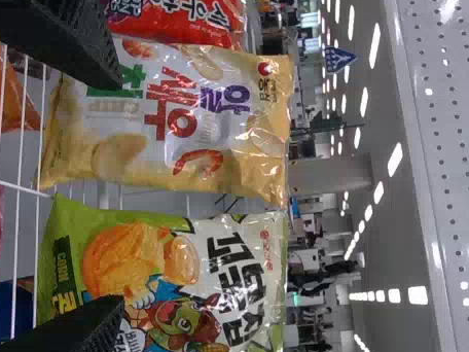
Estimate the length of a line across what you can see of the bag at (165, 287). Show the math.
Real size ≈ 21.7 cm
Edge pixels: (39, 278), (284, 296)
Size in pixels = sqrt((284 - 39)^2 + (296 - 278)^2) = 246 px
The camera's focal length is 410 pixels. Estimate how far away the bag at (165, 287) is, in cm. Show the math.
Depth = focal length * real size / size in pixels = 410 * 21.7 / 246 = 36.2 cm
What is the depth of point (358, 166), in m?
6.67
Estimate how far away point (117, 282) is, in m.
0.34
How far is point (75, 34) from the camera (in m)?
0.11
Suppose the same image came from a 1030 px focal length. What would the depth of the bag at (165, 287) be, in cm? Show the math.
Depth = focal length * real size / size in pixels = 1030 * 21.7 / 246 = 90.9 cm
